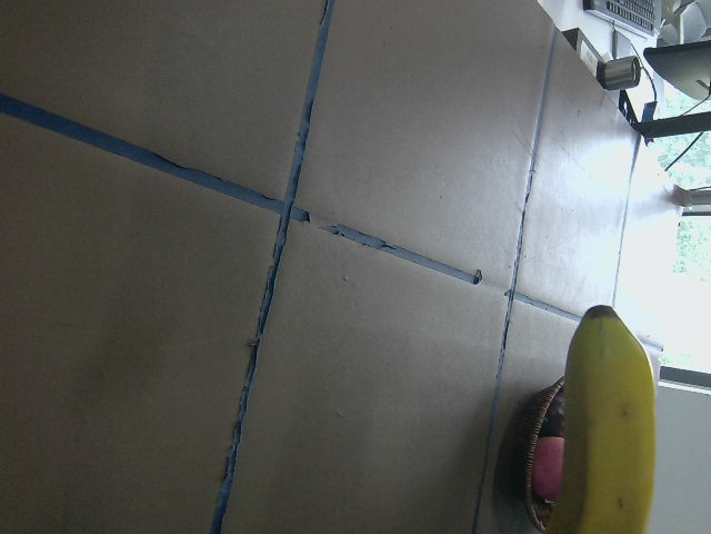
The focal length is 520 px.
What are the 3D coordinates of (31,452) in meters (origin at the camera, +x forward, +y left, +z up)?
(0.298, 0.188, -0.106)

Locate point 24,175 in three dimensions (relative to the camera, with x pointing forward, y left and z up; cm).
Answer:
(28.8, 18.5, 5.3)

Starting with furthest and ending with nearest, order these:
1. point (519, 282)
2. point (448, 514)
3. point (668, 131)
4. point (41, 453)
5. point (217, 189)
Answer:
point (668, 131), point (519, 282), point (448, 514), point (217, 189), point (41, 453)

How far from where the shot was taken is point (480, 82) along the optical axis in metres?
0.614

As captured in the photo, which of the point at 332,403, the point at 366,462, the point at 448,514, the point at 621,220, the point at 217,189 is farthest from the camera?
the point at 621,220

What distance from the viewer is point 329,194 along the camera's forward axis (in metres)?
0.453

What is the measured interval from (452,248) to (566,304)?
0.336 meters

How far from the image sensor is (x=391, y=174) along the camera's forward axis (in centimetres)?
50.9

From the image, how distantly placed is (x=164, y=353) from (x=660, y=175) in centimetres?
119.3

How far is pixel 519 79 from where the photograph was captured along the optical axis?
0.682 m

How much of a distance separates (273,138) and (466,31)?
12.24 inches

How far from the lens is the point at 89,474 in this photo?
1.055 feet

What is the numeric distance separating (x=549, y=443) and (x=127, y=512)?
546 mm

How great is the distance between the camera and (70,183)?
12.00 inches

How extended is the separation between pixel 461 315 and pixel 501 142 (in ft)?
0.748

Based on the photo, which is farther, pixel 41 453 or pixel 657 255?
pixel 657 255

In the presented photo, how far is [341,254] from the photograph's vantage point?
1.532ft

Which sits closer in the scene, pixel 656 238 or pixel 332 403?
pixel 332 403

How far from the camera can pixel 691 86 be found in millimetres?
1077

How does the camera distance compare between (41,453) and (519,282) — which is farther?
(519,282)

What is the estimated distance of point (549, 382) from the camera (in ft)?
2.622

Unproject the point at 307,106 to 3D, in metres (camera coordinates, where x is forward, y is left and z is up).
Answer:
(0.429, 0.041, 0.136)

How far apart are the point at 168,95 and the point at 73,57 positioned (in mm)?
59
